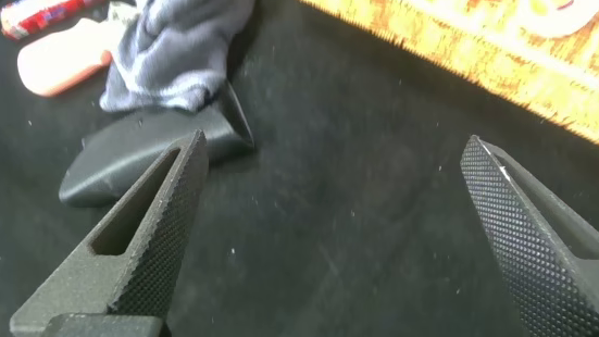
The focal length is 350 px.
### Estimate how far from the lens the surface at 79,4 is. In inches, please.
Somewhere near 15.5 in.

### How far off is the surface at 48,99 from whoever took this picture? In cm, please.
38.4 cm or so.

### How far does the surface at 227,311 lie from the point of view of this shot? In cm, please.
Depth: 29.5 cm.

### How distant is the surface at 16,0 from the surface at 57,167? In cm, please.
Best guess: 22.5 cm.

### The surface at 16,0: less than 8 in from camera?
no

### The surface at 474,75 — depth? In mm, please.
The depth is 266 mm.

